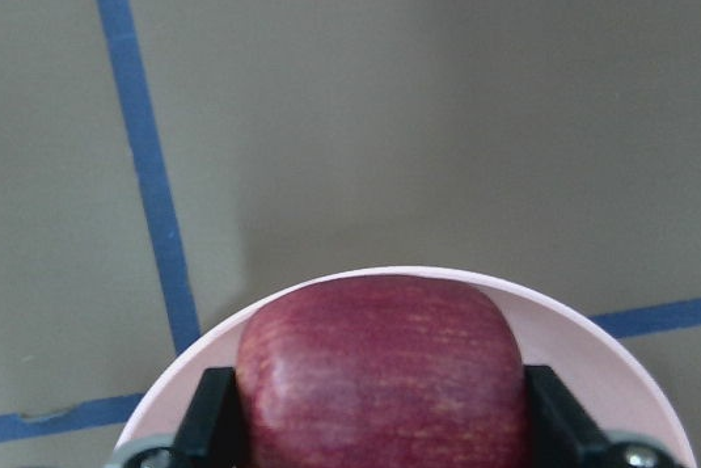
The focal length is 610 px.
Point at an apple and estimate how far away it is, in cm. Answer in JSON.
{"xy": [381, 388], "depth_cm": 12.2}
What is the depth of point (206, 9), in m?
0.187
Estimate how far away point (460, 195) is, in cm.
20.1
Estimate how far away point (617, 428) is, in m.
0.195
